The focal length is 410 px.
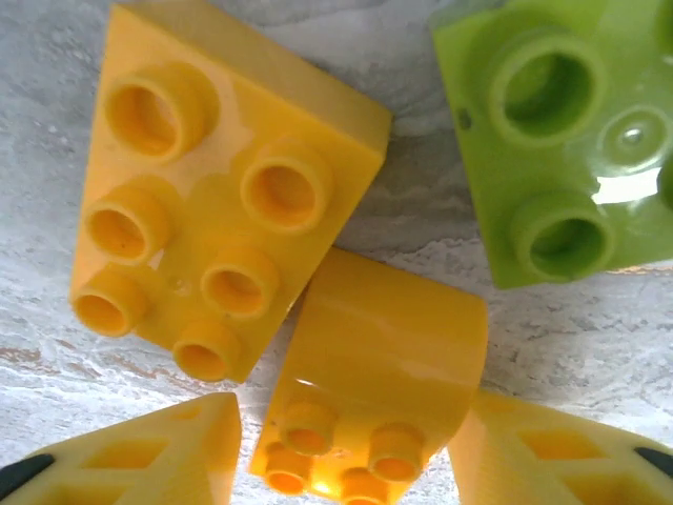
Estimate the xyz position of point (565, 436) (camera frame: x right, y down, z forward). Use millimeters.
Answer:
(39, 31, 70)

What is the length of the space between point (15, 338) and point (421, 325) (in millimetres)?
106

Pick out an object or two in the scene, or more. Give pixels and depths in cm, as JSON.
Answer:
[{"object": "curved orange brick", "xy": [389, 347], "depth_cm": 6.7}, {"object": "green brick", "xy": [568, 126], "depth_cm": 3.7}, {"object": "orange wedge", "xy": [210, 201], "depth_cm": 5.0}]

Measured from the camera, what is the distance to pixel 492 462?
67 millimetres

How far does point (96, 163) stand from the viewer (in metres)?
0.050

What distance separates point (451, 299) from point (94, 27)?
0.071m

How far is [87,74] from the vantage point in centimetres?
6.4

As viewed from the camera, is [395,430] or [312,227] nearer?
[312,227]

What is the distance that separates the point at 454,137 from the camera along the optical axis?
0.060m

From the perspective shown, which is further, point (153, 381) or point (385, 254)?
point (153, 381)

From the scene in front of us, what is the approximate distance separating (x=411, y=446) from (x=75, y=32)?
85 millimetres

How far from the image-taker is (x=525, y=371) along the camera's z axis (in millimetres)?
84

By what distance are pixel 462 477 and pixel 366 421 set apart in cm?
2.9

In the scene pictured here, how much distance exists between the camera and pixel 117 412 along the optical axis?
11.9 centimetres

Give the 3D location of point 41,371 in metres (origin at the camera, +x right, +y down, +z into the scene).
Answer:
(-0.083, 0.033, 0.114)

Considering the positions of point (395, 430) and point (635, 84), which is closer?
point (635, 84)

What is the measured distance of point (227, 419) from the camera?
0.084m

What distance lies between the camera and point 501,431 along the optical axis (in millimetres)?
69
